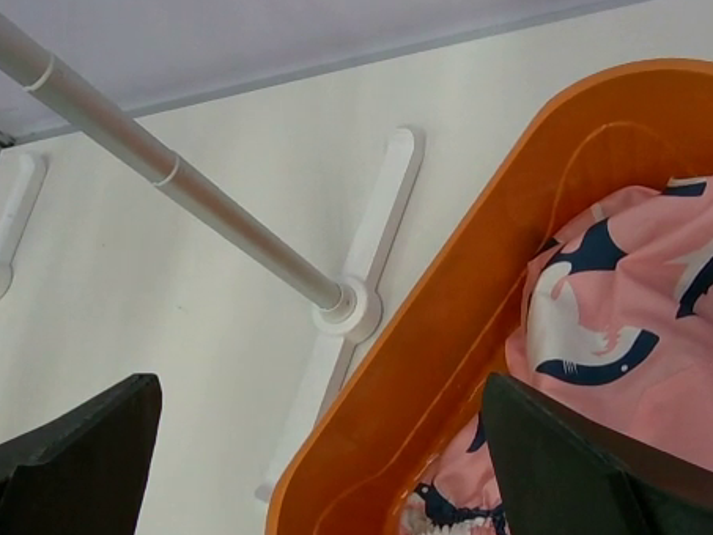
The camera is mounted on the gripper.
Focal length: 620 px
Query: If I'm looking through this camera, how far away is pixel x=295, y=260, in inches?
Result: About 18.1 in.
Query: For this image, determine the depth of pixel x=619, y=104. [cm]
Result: About 38.4 cm.
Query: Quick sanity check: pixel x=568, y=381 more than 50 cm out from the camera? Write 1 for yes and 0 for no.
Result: 0
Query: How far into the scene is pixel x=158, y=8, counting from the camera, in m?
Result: About 0.669 m.
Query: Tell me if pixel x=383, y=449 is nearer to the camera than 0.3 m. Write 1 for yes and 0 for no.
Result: 0
